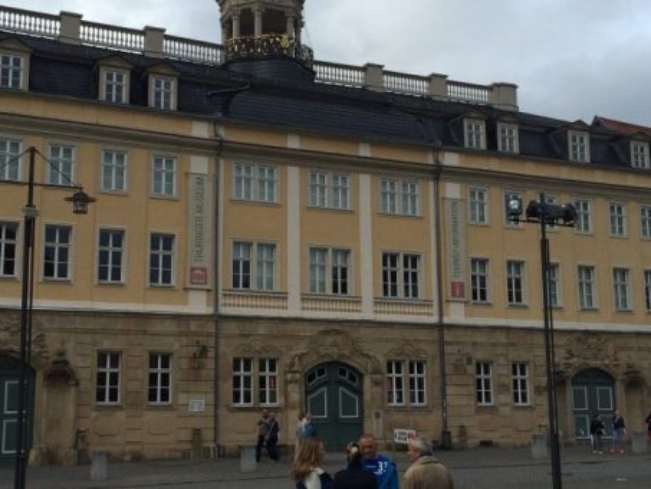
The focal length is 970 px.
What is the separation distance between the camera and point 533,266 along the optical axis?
38.8 metres

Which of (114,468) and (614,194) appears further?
(614,194)

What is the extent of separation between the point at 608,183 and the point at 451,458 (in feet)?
51.1

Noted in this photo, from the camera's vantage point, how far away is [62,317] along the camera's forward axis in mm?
29412

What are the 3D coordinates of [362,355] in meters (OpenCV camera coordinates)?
(1.31, 3.92, 34.36)

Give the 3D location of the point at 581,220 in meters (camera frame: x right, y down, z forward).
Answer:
(10.42, -0.97, 40.59)

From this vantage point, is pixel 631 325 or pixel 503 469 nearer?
pixel 503 469

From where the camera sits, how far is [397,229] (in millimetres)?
36159

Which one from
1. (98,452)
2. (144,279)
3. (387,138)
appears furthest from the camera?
(387,138)

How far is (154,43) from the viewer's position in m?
41.2

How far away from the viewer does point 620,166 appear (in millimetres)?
42317

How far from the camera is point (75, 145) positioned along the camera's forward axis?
30.7 metres

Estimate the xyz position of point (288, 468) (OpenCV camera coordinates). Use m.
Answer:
(-1.08, 6.47, 28.08)

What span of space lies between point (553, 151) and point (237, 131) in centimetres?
1470

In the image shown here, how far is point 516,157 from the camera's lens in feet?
129

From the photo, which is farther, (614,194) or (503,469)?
(614,194)

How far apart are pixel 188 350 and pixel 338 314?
229 inches

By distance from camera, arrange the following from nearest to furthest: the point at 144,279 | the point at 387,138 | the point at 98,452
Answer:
the point at 98,452
the point at 144,279
the point at 387,138

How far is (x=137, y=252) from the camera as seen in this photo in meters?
31.1

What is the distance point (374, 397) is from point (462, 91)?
19021mm

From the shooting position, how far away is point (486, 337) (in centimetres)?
3699

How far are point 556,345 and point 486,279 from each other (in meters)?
3.88

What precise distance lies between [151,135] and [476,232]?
43.9 ft
